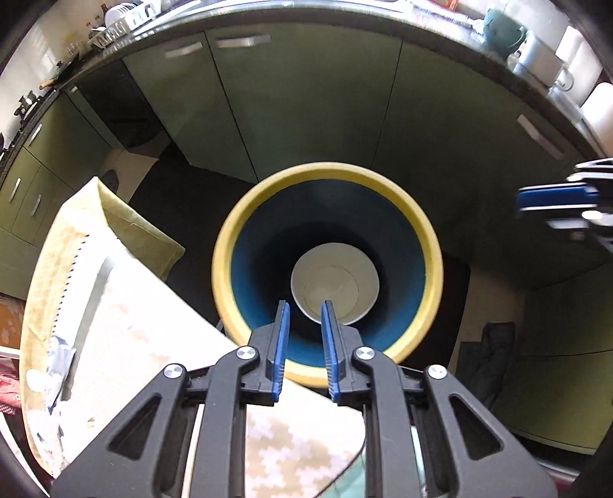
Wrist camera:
Prompt: Less than 30 cm between the lens and the patterned yellow cloth at 127,326? (Y/N)
Response: Y.

Prompt: Less than 14 cm between the lens and pixel 434,79? (Y/N)
Response: N.

Prompt: Less than 79 cm between the lens and pixel 316,237? (Y/N)
Response: Y.

